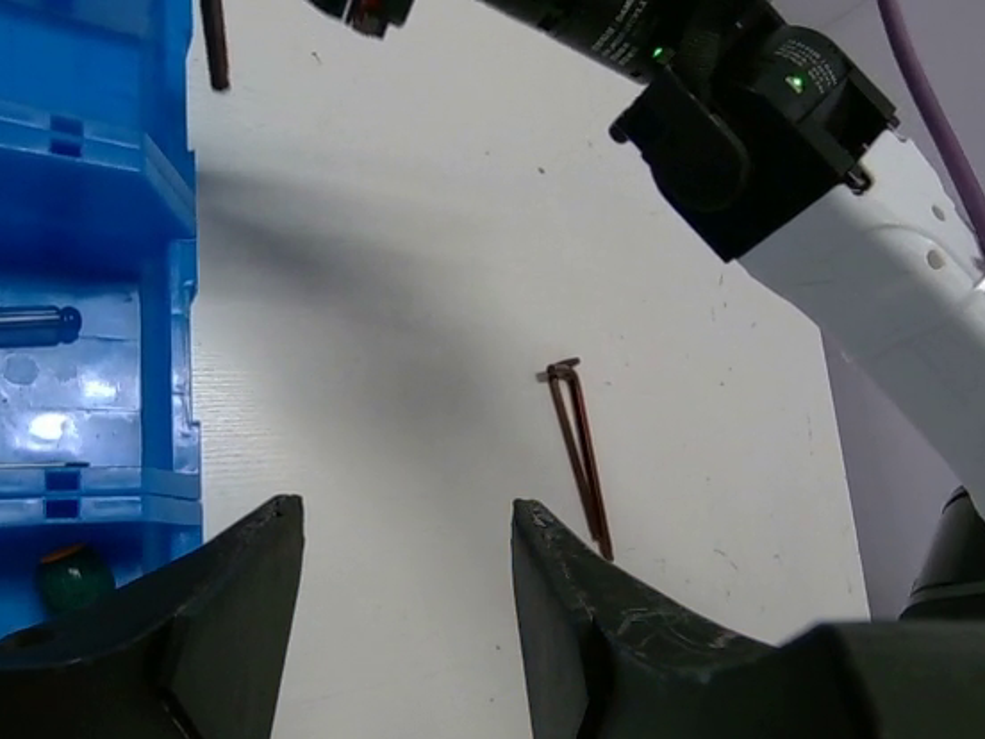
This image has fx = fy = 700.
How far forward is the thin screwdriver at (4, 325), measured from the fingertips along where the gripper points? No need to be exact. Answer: around 19 cm
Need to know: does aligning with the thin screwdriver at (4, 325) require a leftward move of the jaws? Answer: yep
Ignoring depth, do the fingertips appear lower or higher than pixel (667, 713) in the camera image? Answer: higher
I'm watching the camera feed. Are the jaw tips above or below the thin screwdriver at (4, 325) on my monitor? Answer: below
